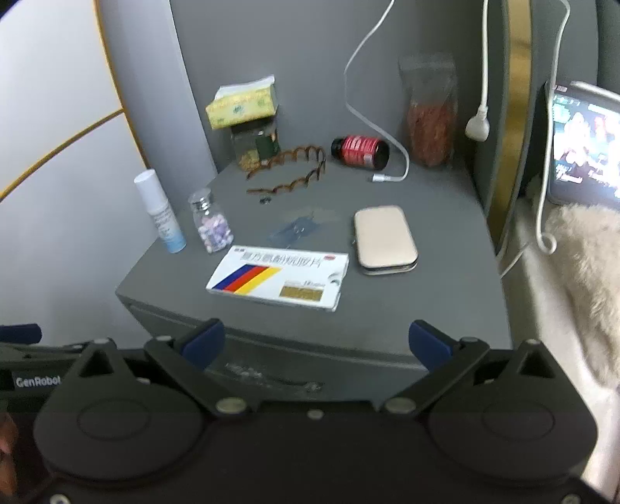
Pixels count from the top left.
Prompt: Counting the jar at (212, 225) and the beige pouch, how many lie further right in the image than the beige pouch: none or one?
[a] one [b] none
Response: [b]

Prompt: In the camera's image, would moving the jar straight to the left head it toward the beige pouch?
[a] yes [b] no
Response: [b]

